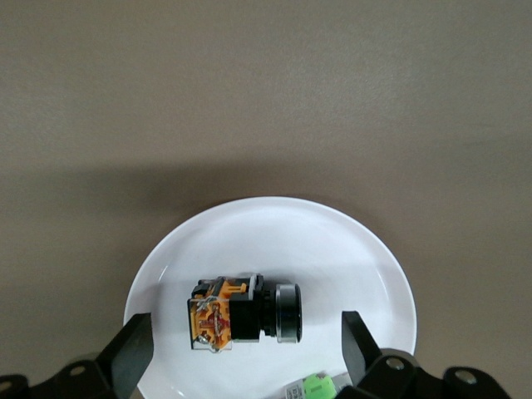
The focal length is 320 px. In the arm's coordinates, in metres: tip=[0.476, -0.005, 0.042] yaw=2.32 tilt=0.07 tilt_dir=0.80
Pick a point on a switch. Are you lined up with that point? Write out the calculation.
Switch: pixel (245, 310)
Going straight down, the gripper lands at: (248, 294)
Offset right in the picture ≈ -0.002 m
Offset up in the picture ≈ -0.008 m
Picture right, in the arm's axes = (cos(yaw), sin(yaw)) = (cos(2.32), sin(2.32)) = (-0.681, 0.732)
Picture up, in the arm's axes = (-sin(yaw), cos(yaw)) = (-0.732, -0.681)
Move = offset right · picture right + offset up · picture up = -0.002 · (-0.681, 0.732) + (-0.008) · (-0.732, -0.681) = (0.007, 0.004) m
Target = tip + move = (0.476, -0.005) + (0.007, 0.004) = (0.483, -0.001) m
Distance to move = √(0.007² + 0.004²) = 0.008 m
Lined up (within 0.02 m)? 0.008 < 0.02, so yes
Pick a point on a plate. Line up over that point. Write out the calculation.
Plate: pixel (332, 242)
Going straight down, the gripper lands at: (248, 294)
Offset right in the picture ≈ 0.053 m
Offset up in the picture ≈ 0.025 m
Picture right, in the arm's axes = (cos(yaw), sin(yaw)) = (cos(2.32), sin(2.32)) = (-0.681, 0.732)
Picture up, in the arm's axes = (-sin(yaw), cos(yaw)) = (-0.732, -0.681)
Move = offset right · picture right + offset up · picture up = 0.053 · (-0.681, 0.732) + 0.025 · (-0.732, -0.681) = (-0.054, 0.022) m
Target = tip + move = (0.476, -0.005) + (-0.054, 0.022) = (0.422, 0.017) m
Distance to move = √((-0.054)² + 0.022²) = 0.058 m
Already lined up (within 0.02 m)? 0.058 ≥ 0.02, so no
